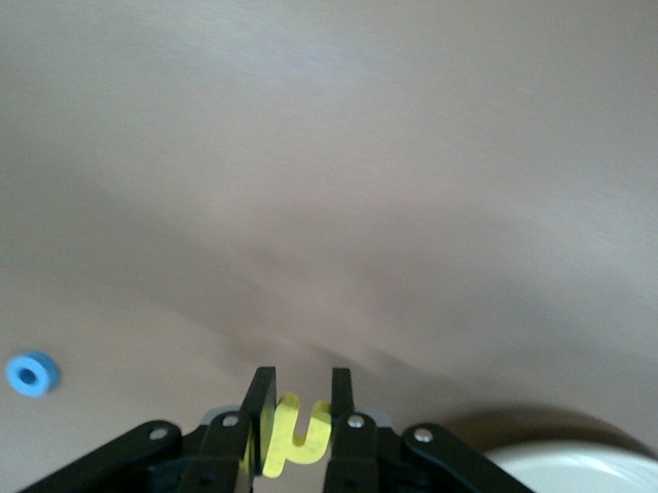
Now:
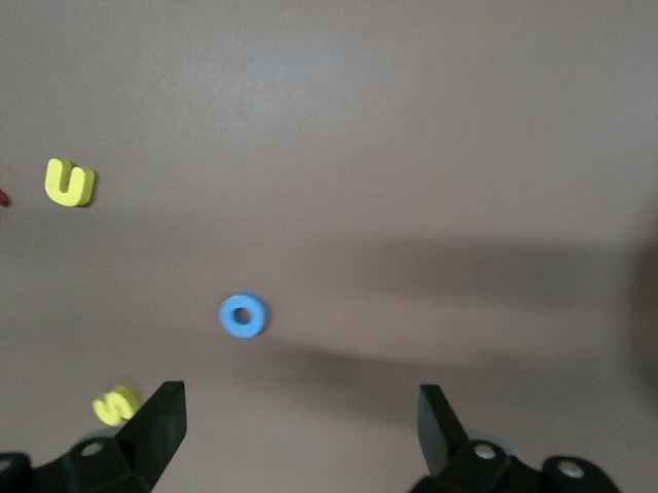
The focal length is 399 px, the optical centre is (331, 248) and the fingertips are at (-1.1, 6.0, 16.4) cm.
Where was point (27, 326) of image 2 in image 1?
out of view
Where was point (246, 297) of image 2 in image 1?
[33, 360]
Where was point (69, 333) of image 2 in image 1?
out of view
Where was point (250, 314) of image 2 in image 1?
[38, 374]
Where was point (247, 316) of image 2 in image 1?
[34, 377]
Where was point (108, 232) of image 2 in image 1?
out of view
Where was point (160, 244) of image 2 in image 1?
out of view
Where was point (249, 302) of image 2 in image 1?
[36, 365]
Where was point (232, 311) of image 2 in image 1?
[19, 370]
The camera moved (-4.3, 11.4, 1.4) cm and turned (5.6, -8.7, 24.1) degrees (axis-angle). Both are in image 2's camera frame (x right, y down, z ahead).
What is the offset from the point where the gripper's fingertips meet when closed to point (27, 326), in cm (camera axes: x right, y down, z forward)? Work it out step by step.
Same point in image 1: out of view, so can't triangulate
Depth ≈ 25.2 cm
Right of the camera ≈ -19.5 cm
Down from the camera ≈ 5.0 cm
Offset = (right, down, depth) - fingertips = (-19.5, 5.0, 25.2) - (-1.1, 6.0, 16.4) = (-18.4, -1.0, 8.8) cm
Between the fingers? no
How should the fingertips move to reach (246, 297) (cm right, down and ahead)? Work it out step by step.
Same point in image 1: (33, 360)
Lens distortion: small
With the camera's turn undone = (33, 360) rotated by (-5.6, 8.7, -24.1) degrees = (180, 488)
Shift in y = 488 - 297 = 191 px
Pixels from centre = 488 - 248 = 240 px
Depth = (focal length · move down - pixels from centre · move ahead) / shift = (399 · 11.4 - 240 · 1.4) / 191 = (4548.6 - 336) / 191 = 4212.6 / 191 = 22.1 cm
Right of the camera = (x - centre x) · depth / focal length = (246 - 331) · 22.1 / 399 = -4.7 cm
Down from the camera = (y - centre y) · depth / focal length = (297 - 248) · 22.1 / 399 = 2.7 cm
Offset = (right, down, depth) - fingertips = (-4.7, 2.7, 22.1) - (-1.1, 6.0, 16.4) = (-3.6, -3.3, 5.7) cm
Between the fingers? no
